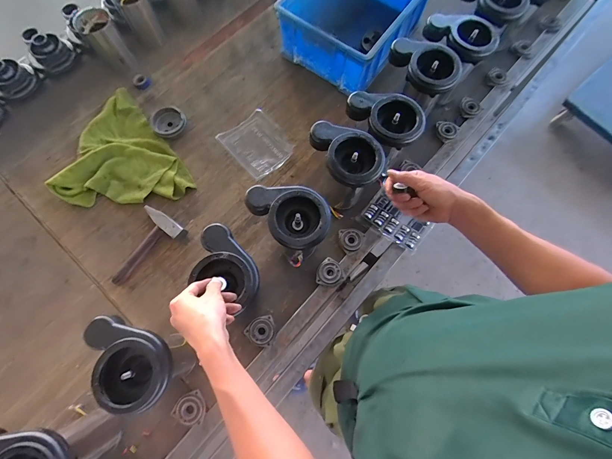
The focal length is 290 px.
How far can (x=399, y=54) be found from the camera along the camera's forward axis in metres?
0.687

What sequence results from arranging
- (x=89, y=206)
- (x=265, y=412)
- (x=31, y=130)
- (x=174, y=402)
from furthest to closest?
(x=31, y=130) → (x=89, y=206) → (x=174, y=402) → (x=265, y=412)

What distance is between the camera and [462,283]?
1.513 meters

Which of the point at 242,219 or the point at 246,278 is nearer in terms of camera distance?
the point at 246,278

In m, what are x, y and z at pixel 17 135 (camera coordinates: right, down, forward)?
(-0.823, -0.269, 0.819)

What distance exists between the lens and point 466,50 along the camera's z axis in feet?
2.298

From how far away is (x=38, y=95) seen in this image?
856 mm

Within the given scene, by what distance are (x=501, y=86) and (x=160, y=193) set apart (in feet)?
3.611

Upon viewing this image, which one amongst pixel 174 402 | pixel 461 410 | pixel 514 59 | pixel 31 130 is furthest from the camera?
pixel 514 59

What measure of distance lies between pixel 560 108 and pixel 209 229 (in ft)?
7.716

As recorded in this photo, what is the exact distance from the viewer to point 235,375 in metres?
0.363

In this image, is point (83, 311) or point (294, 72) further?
point (294, 72)

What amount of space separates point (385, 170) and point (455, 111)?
12.01 inches

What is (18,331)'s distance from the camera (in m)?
0.673

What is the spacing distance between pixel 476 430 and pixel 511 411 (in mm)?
34

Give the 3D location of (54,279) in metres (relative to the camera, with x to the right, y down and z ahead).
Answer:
(-0.613, 0.122, 0.698)

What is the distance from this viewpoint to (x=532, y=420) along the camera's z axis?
0.219 metres

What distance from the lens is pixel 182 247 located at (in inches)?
27.59

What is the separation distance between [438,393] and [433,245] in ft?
4.120

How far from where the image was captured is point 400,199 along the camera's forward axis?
19.21 inches

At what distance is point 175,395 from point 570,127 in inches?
103.99

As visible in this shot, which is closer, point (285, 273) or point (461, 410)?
point (461, 410)

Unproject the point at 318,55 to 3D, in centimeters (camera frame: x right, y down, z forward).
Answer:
(3.4, -47.9, 79.0)
